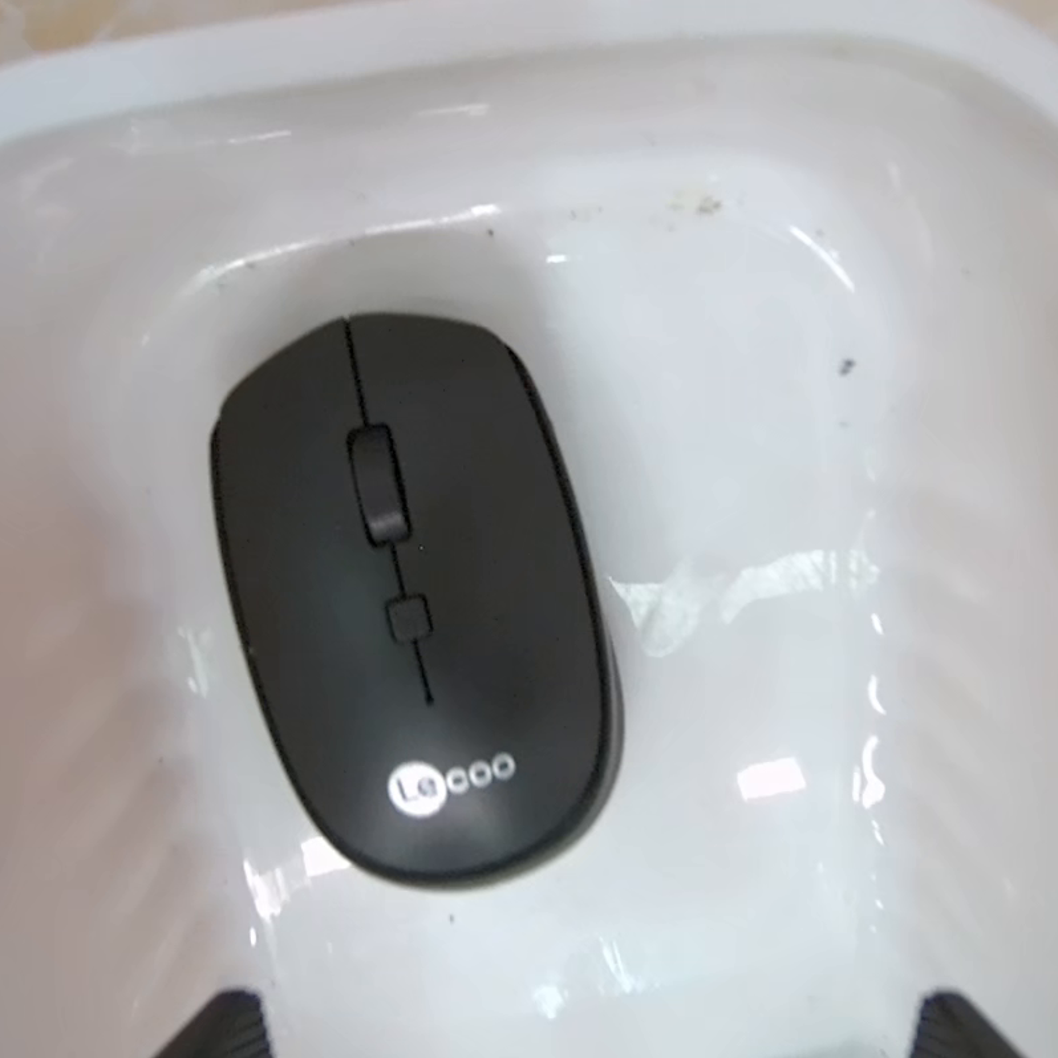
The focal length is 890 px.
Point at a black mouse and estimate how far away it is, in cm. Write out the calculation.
Pixel: (394, 501)
Edges: (345, 318), (484, 876)
Span in pixels = √((484 - 345)² + (876 - 318)²) = 575 px
Actual span ≈ 8.6 cm
Depth = focal length × actual span / span in pixels = 890 × 8.6 / 575 = 13.3 cm
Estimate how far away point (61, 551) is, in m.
0.141
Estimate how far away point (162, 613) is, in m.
0.158
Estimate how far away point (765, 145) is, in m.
0.135
